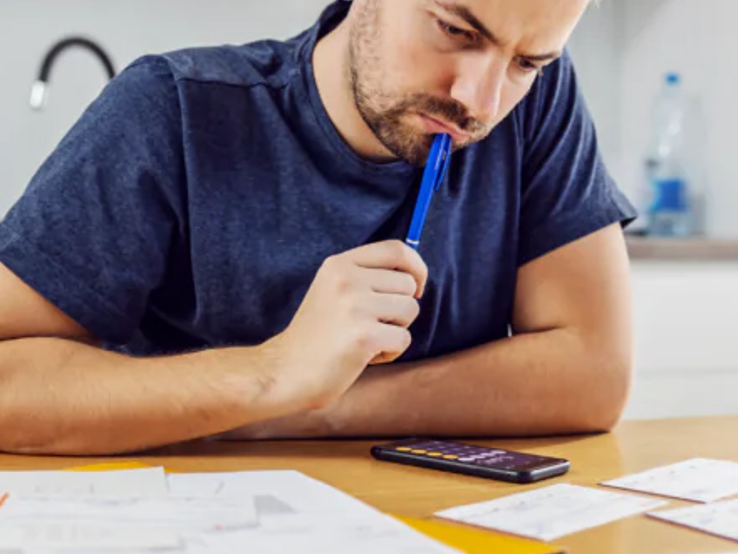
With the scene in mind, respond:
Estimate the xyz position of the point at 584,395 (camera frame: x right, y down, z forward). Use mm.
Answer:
(198, 108, 1185)

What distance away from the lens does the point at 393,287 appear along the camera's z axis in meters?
1.00

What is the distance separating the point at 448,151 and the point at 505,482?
385 millimetres

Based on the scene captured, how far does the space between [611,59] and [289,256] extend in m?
2.18

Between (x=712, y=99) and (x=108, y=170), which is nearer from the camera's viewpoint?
(x=108, y=170)

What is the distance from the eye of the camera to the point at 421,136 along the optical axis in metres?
1.19

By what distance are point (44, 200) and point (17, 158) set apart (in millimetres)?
1557

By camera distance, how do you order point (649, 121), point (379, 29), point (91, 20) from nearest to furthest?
point (379, 29), point (91, 20), point (649, 121)

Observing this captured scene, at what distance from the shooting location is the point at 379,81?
3.81 feet

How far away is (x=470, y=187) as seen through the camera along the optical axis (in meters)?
1.35

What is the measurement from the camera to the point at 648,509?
0.83 metres

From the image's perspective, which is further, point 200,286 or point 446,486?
point 200,286

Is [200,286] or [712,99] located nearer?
[200,286]

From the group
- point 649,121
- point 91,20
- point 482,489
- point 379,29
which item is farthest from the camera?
point 649,121

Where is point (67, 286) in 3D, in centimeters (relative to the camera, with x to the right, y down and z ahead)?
(-27, 1, 114)

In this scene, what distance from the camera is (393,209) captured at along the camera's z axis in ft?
4.29

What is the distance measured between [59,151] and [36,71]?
1.51 metres

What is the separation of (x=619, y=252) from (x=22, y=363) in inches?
24.5

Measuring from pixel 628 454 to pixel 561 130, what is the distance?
1.48 ft

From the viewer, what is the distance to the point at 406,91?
44.7 inches

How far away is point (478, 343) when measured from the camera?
1384mm

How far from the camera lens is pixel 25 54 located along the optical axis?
2636 millimetres

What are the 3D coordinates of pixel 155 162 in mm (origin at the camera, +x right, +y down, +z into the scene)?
(-204, -110, 1227)
